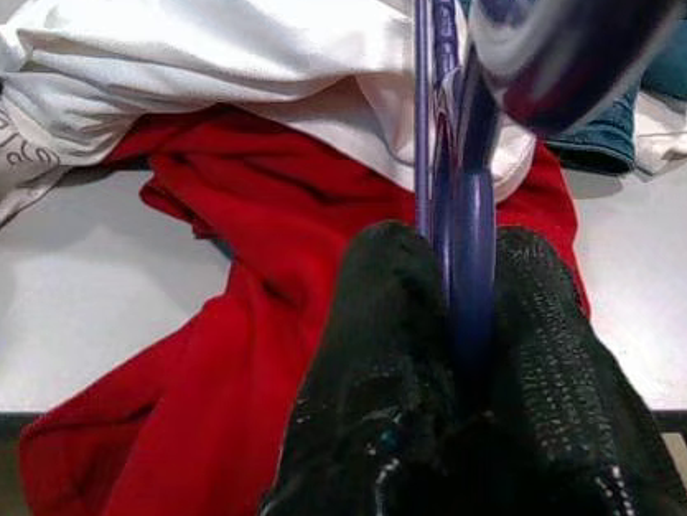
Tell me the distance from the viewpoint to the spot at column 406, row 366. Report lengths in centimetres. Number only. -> 6.1
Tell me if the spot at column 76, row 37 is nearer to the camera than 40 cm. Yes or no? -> Yes
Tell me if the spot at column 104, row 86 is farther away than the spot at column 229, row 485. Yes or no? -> Yes
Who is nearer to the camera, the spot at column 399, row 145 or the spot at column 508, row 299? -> spot at column 508, row 299
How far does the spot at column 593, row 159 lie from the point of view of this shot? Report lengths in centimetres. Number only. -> 36.3
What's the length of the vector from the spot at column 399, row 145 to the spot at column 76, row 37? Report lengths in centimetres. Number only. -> 13.1
